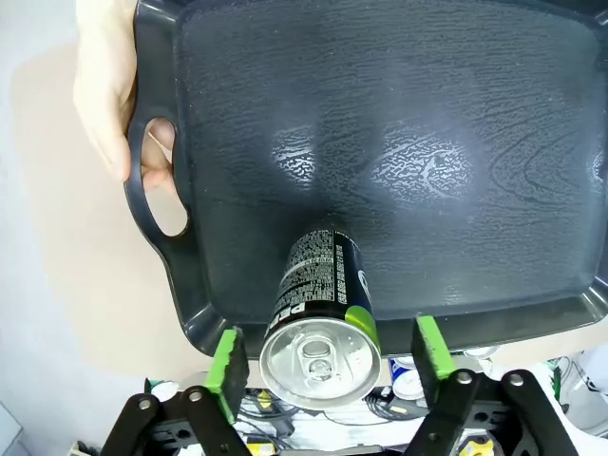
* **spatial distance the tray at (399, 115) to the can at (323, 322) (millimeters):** 157
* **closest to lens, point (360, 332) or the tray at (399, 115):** point (360, 332)
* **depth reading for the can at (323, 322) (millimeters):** 124
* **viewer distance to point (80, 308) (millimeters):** 527
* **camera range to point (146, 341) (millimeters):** 538
